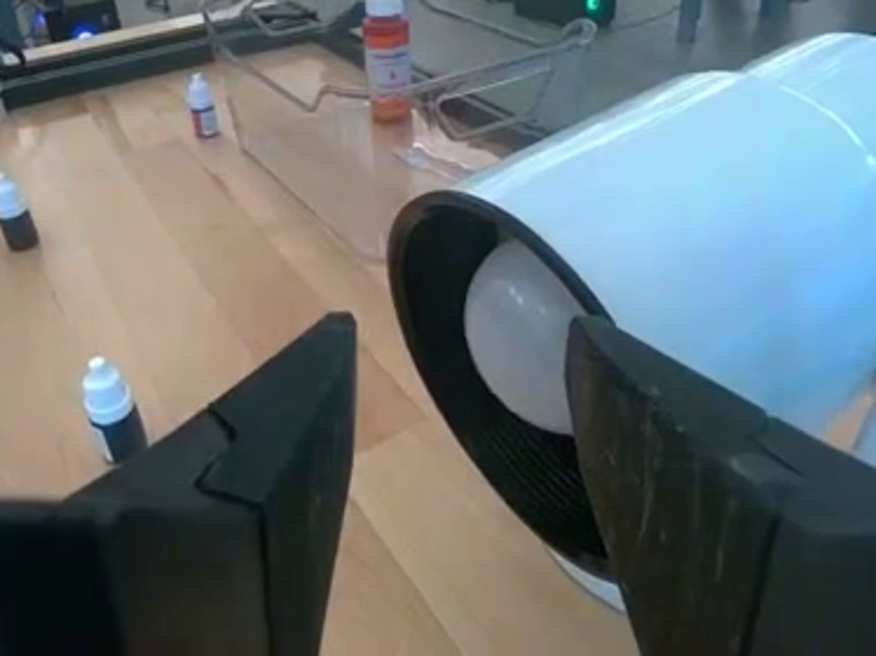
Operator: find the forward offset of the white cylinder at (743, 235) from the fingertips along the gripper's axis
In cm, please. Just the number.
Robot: 5.7
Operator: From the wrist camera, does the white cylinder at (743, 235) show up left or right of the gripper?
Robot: right
